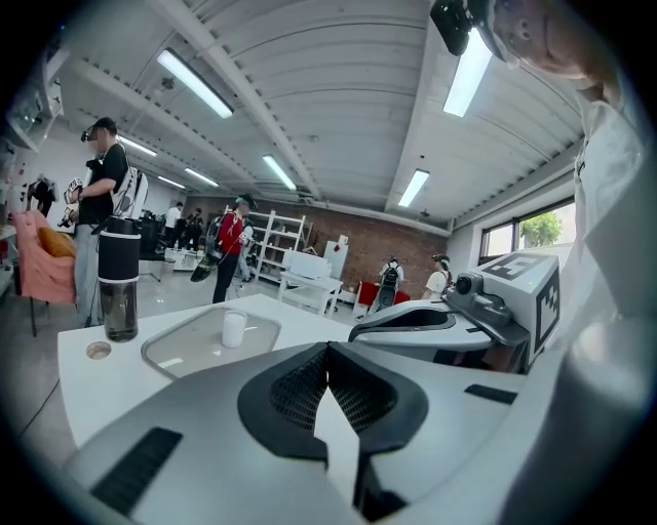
**Question:** What's the distance between the cup located at (234,327) and point (220,261)? A rough figure will do.
**Answer:** about 1.6 meters

**Question:** the depth at the cup located at (234,327)? A rough figure will do.
**Answer:** about 0.3 meters

**Question:** What's the camera depth reading for point (220,261)? A rough figure will do.
**Answer:** about 1.6 meters

**Question:** Is it the case that point (187,293) is closer to the camera than point (327,398)?
**Answer:** no

**Question:** Point (370,205) — depth? A rough figure will do.
**Answer:** about 4.2 meters

**Question:** Which one is more in the foreground, point (422,337) or point (238,137)?
**Answer:** point (422,337)

**Question:** Guess how far point (276,198) is from the lens. A rough figure will do.
**Answer:** about 4.7 meters

**Question:** Judging from the image, how far is point (422,337) from point (187,293)? A rough figure will do.
**Answer:** about 3.0 meters

